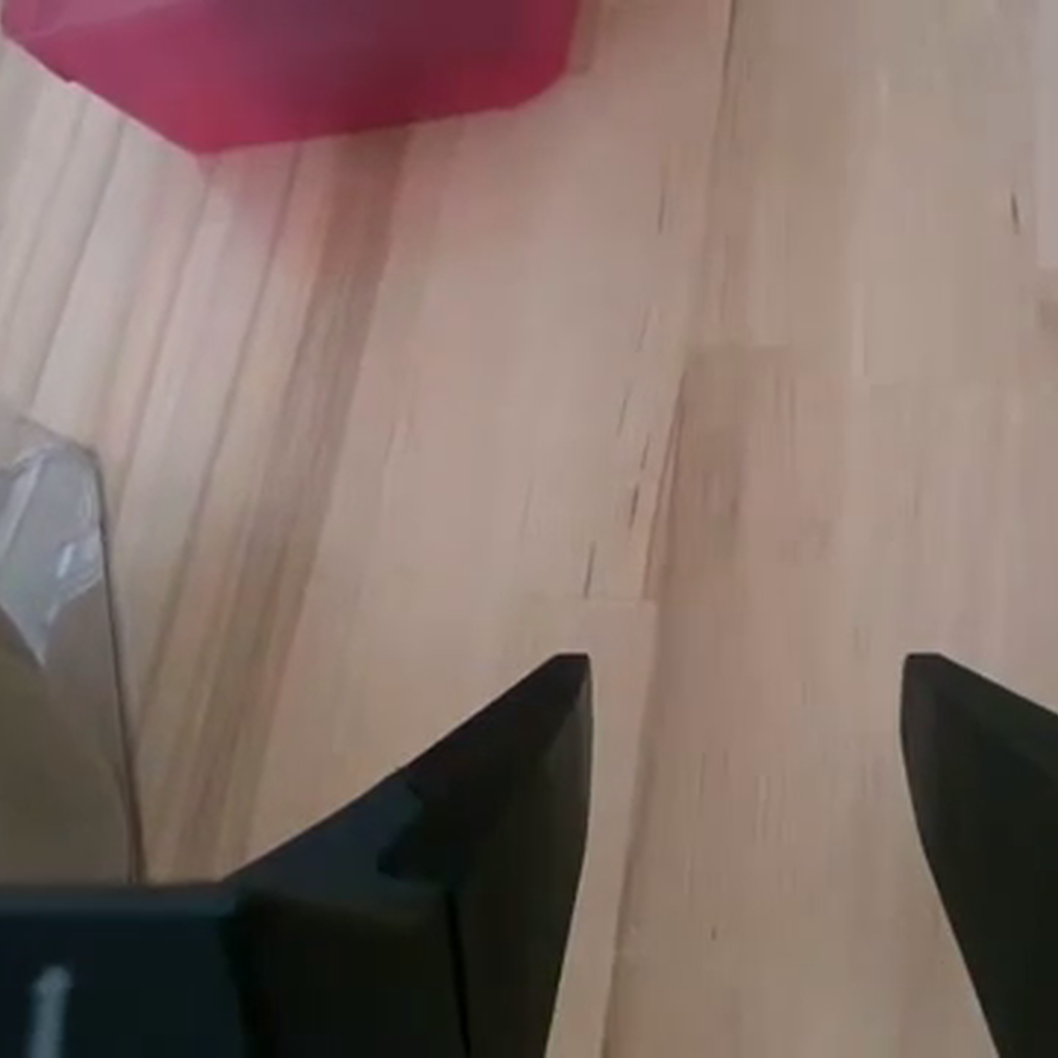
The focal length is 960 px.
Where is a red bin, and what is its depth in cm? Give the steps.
Location: (230, 72)
Edge pixels: (66, 76), (556, 76)
Span in the image = 556 - 66 = 490 px
Real span ≈ 17.3 cm
Depth = focal length * real span / span in the image = 960 * 17.3 / 490 = 33.9 cm
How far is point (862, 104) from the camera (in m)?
0.28
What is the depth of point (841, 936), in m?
0.22
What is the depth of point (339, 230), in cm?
33.3
